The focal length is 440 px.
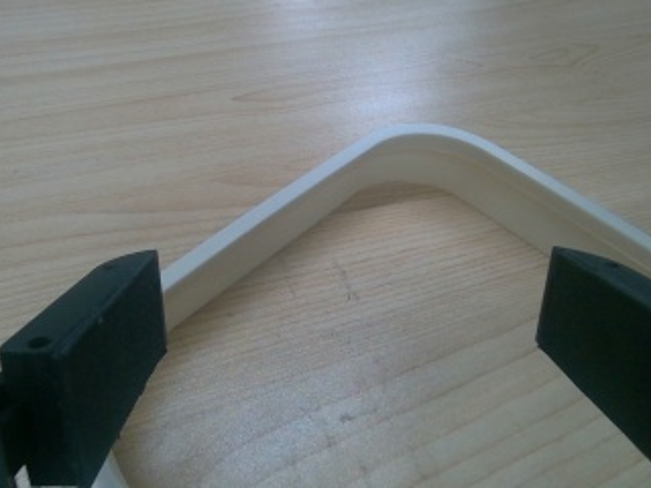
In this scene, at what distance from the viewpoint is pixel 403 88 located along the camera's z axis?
9.92 inches

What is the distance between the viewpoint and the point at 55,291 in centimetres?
15.2

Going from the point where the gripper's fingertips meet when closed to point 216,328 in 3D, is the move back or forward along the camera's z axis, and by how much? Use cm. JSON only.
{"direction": "forward", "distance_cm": 3.8}

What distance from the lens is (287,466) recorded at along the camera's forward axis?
130mm

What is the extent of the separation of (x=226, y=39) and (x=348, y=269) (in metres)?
0.171

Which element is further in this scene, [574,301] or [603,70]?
[603,70]

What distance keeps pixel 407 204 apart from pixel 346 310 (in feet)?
0.204

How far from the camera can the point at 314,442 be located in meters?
0.135

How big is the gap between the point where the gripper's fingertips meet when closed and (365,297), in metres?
0.056

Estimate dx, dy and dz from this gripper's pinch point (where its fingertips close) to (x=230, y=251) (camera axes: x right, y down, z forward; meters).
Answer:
(-0.036, -0.005, 0.032)

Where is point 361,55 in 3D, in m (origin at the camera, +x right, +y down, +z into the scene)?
(0.021, -0.113, 0.266)

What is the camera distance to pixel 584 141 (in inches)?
9.60

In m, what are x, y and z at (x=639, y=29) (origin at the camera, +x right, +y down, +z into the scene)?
(0.230, -0.158, 0.333)

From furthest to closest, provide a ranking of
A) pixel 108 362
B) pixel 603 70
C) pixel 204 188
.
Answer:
pixel 603 70, pixel 204 188, pixel 108 362

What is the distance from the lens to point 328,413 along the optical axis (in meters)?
0.140

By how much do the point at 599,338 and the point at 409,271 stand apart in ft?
0.309

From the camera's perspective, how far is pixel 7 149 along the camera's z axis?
0.188 m

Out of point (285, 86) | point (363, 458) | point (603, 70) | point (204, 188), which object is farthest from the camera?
point (603, 70)

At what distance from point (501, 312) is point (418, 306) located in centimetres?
3.3

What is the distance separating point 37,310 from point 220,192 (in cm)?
8.2

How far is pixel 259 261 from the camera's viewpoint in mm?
169

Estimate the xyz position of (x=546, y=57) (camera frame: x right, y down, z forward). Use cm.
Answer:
(14.3, -12.1, 29.3)

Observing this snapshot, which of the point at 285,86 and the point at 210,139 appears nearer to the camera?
the point at 210,139

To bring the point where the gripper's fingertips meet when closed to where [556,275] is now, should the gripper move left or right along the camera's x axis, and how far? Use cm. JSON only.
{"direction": "right", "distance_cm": 4.5}

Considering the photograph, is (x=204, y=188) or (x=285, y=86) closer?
(x=204, y=188)

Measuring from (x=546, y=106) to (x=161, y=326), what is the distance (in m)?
0.254

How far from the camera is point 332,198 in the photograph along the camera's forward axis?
0.183m
